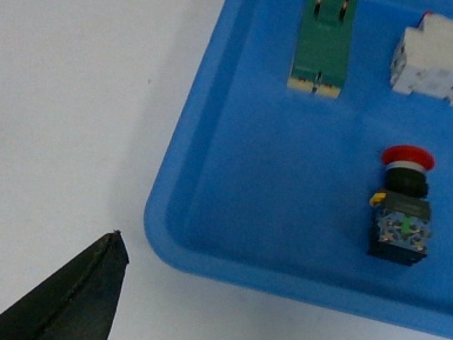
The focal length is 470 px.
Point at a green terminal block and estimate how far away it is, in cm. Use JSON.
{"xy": [320, 58], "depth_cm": 37.1}
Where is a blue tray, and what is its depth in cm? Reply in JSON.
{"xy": [271, 173], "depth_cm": 34.5}
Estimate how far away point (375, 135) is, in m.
0.374
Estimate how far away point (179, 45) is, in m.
0.397
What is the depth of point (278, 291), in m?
0.273
